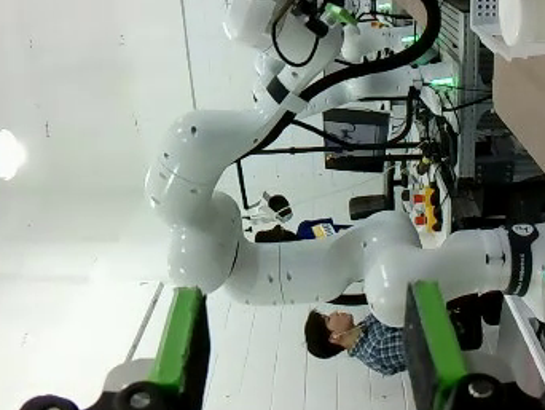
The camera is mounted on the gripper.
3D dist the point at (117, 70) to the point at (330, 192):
1.96 metres.
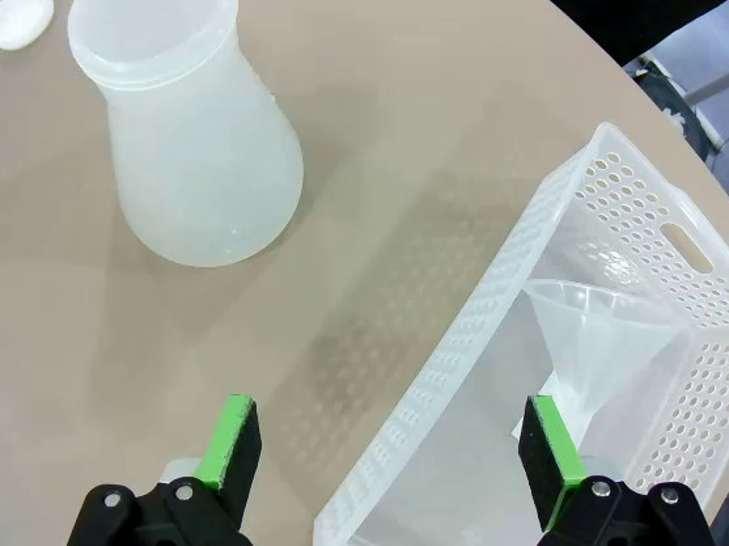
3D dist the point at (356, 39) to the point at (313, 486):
0.28 metres.
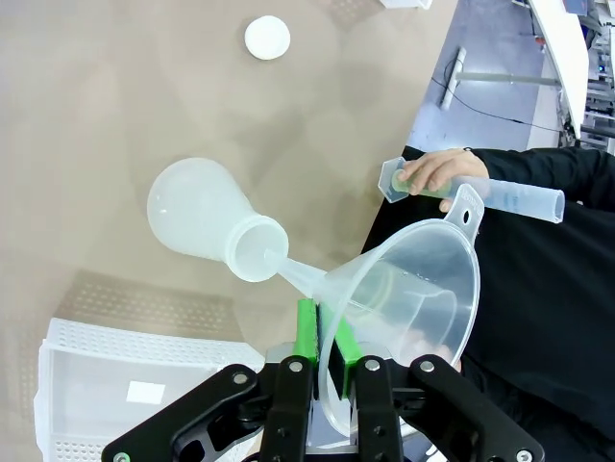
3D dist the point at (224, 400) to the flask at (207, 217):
0.20 metres.
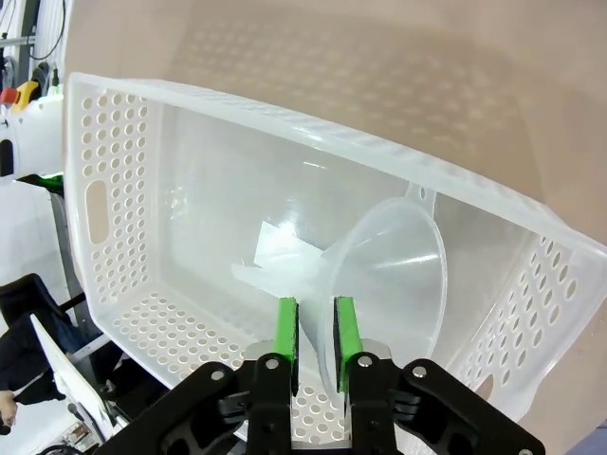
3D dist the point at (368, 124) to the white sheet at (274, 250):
0.11 metres.
